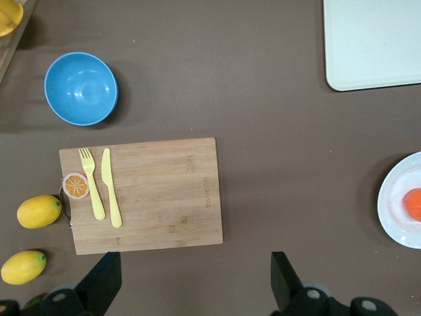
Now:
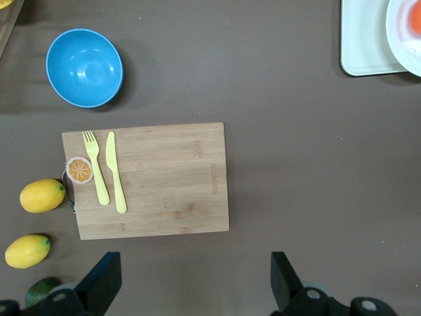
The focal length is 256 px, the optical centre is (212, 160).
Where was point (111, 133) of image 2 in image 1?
[106, 149]
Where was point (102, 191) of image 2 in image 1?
[98, 206]
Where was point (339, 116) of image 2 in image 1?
[326, 130]
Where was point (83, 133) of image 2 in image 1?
[80, 150]
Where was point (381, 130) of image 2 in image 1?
[368, 142]
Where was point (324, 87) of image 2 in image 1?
[311, 102]
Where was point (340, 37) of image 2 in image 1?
[324, 54]
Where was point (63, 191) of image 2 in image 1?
[59, 206]
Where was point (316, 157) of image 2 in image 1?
[306, 169]
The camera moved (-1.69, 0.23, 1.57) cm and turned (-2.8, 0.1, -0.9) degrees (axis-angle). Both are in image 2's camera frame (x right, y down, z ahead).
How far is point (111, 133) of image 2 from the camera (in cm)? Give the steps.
In image 1: (106, 149)
Lens distortion: small
Corrected for the turn = (106, 149) rotated by (2.8, -0.1, 0.9) degrees = (105, 135)
Disparity in x = 105 - 111 = -6 px, too small to triangulate
Estimated depth ≈ 51.5 cm
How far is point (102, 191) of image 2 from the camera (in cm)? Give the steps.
In image 1: (98, 206)
Lens distortion: small
Corrected for the turn = (98, 206) rotated by (2.8, -0.1, 0.9) degrees = (98, 191)
Disparity in x = 98 - 102 = -4 px, too small to triangulate
Estimated depth ≈ 53.3 cm
